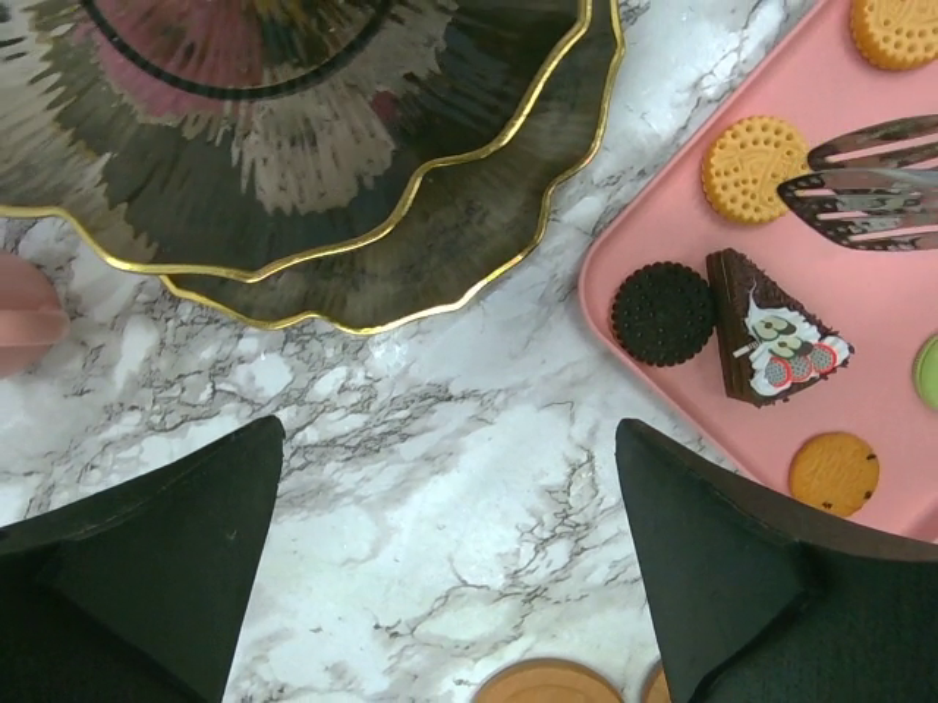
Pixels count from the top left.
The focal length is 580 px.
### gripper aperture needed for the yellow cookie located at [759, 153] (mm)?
36

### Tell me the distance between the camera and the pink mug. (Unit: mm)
222

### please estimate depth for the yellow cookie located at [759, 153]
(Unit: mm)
260

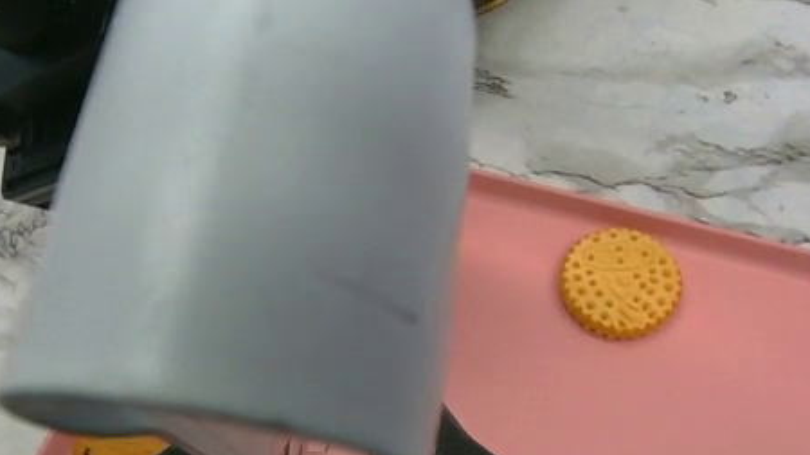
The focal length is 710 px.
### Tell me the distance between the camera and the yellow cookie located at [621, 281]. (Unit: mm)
289

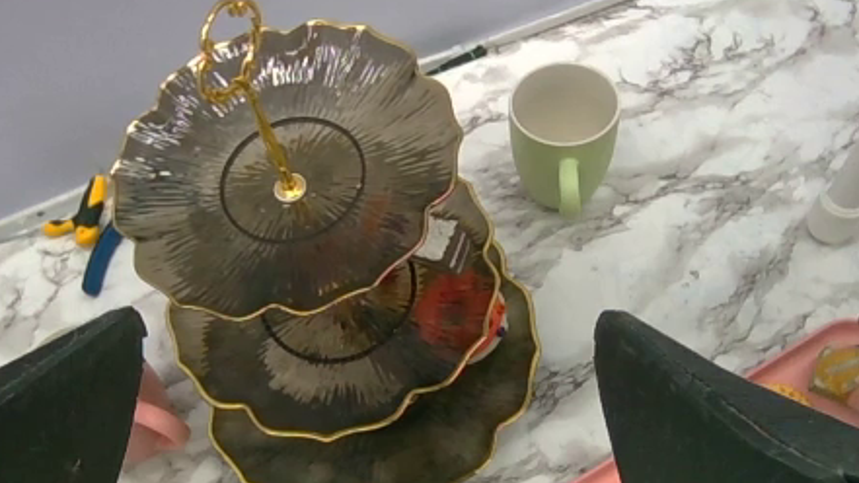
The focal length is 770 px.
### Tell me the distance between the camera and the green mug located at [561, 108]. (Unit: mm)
598

